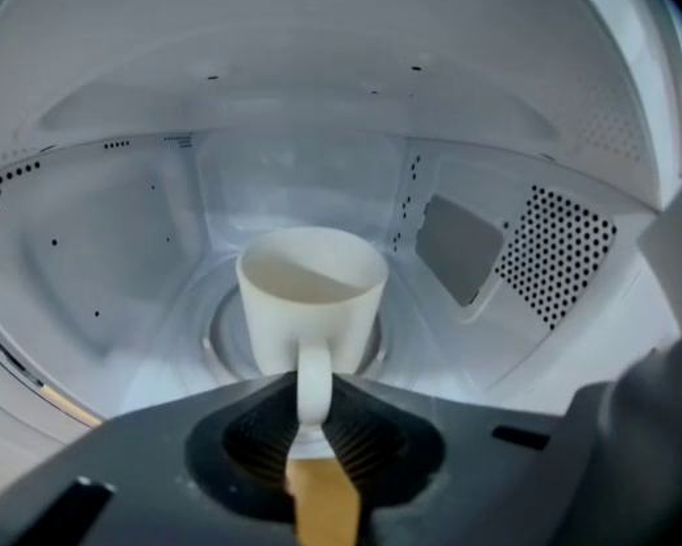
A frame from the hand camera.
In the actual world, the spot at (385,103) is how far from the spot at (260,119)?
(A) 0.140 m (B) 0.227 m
(A) 0.140 m
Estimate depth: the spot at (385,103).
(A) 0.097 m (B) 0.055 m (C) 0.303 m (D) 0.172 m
(D) 0.172 m
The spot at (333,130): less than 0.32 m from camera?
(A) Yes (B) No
(A) Yes
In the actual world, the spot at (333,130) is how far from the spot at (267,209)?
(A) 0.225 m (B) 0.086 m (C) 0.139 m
(C) 0.139 m
